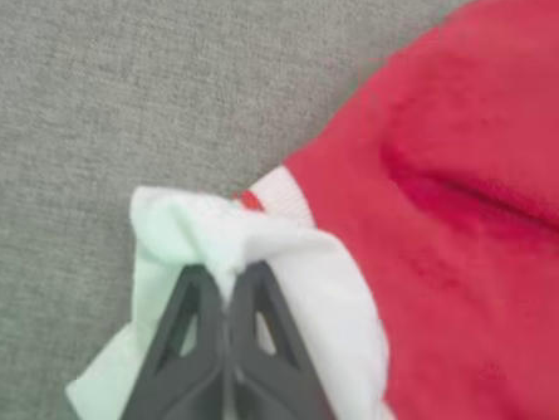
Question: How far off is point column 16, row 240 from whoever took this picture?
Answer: 12.5 cm

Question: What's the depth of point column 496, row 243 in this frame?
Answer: 15.7 cm

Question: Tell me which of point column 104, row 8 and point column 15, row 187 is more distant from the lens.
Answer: point column 104, row 8

